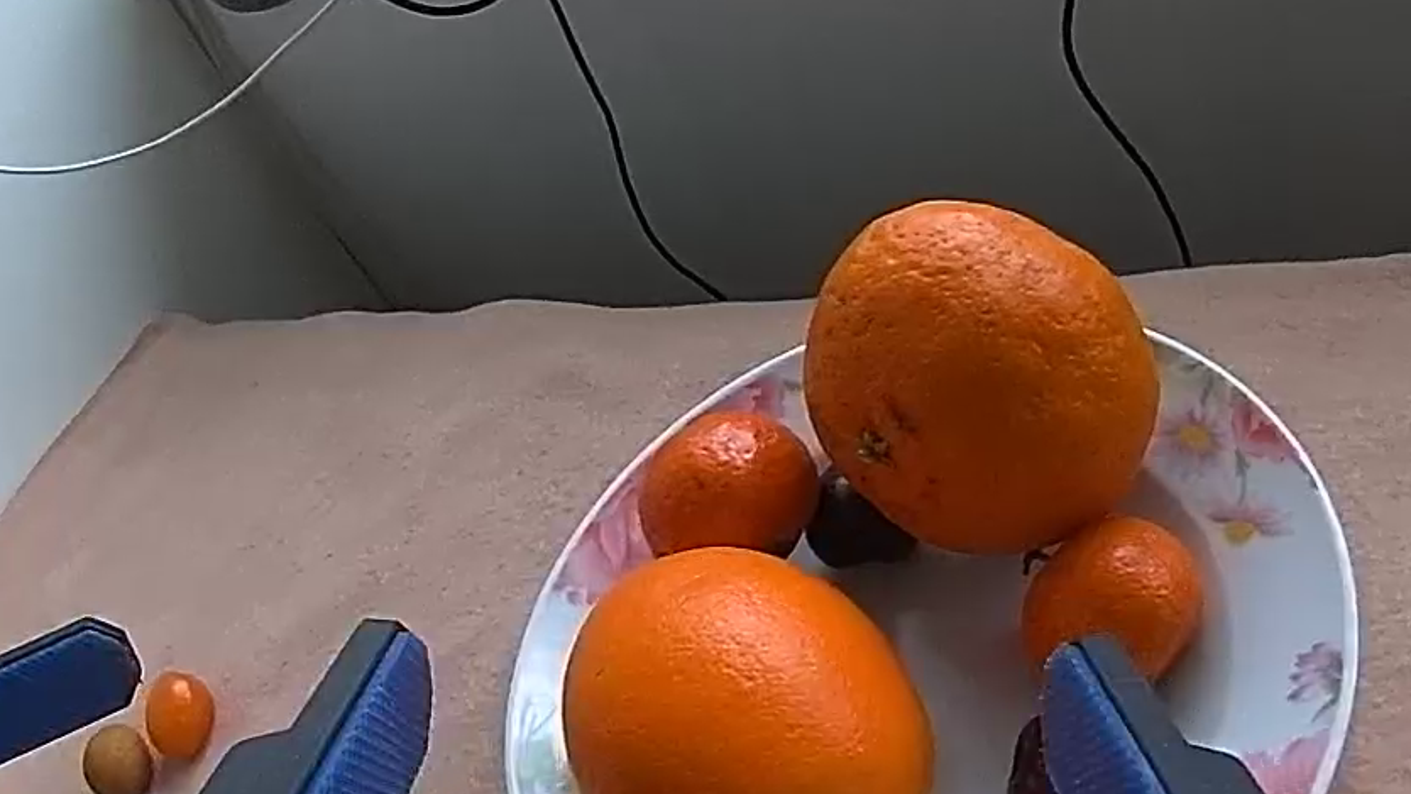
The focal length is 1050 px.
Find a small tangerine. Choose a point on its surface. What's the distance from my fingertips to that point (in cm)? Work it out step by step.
Where the fingertips would meet: pixel (736, 661), depth ≈ 12.9 cm
Small tangerine: pixel (726, 486), depth ≈ 22.2 cm
Forward = object depth - fingertip depth = 22.2 - 12.9 = 9.3 cm
Right of the fingertips ≈ -0.1 cm
Down from the fingertips ≈ -1.2 cm
Straight-line distance = √(forward² + right² + down²) = √(9.3² + (-0.1)² + (-1.2)²) = 9.4 cm
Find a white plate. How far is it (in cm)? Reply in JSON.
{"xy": [1303, 603], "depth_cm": 17.0}
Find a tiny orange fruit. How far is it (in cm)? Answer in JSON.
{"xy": [181, 711], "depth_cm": 29.3}
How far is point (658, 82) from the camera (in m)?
0.461
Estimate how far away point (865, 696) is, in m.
0.173
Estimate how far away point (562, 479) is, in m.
0.319
